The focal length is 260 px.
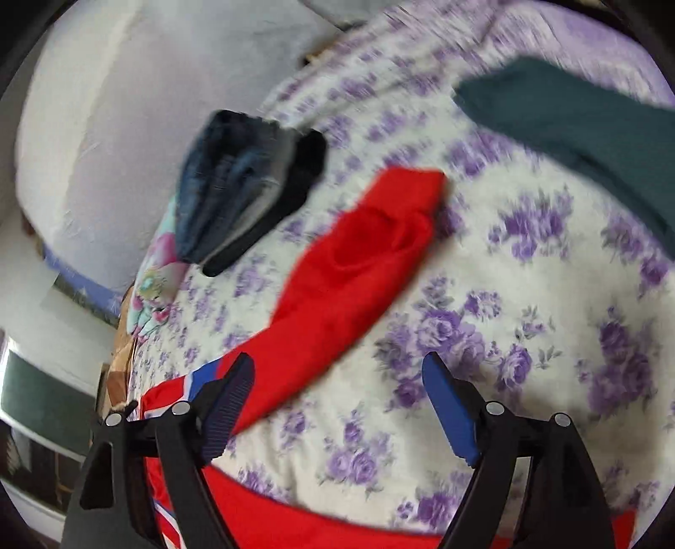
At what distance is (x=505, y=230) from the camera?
0.134 m

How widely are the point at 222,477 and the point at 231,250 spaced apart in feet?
1.042

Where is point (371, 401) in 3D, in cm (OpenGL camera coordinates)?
(2.0, -6.9, -14.5)

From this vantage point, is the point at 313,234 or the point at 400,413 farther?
the point at 313,234

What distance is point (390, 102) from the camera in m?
0.299

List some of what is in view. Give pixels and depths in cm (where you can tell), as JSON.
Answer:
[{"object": "red pants", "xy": [349, 262], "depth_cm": 18.4}, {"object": "dark teal garment", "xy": [591, 126]}]

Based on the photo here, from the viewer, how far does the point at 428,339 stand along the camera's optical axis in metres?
0.140

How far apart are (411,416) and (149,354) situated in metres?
0.683

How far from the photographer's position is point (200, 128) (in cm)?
54.2

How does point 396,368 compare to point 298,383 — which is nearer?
point 396,368

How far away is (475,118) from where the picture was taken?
183 millimetres

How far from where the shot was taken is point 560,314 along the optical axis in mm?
93

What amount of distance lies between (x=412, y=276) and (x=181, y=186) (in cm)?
40.6

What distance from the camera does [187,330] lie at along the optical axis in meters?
0.420

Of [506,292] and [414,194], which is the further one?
[414,194]

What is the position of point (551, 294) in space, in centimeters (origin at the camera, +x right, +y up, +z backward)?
(10.9, -0.4, -10.1)

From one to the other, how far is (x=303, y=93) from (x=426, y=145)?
352 millimetres

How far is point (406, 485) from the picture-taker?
105 millimetres
